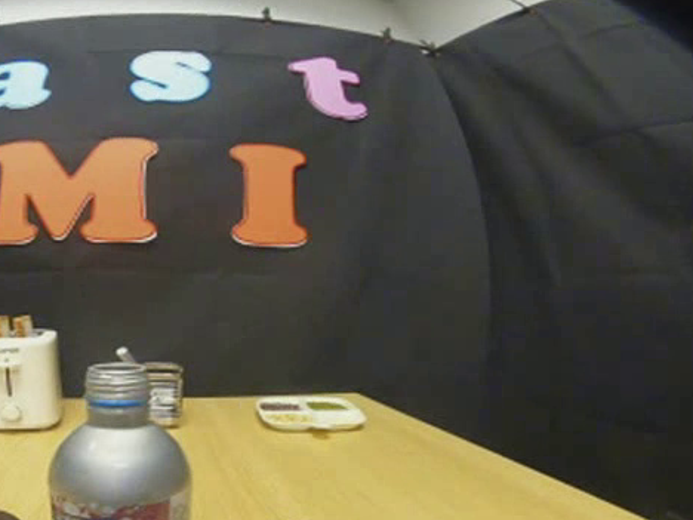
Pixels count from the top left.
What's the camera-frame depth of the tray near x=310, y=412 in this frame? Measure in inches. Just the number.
30
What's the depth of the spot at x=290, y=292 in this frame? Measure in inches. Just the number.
40
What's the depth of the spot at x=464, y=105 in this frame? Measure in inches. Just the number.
50
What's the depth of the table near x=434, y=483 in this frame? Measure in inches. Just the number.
20
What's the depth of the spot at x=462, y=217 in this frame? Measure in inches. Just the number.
47
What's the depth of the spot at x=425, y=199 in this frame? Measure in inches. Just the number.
46
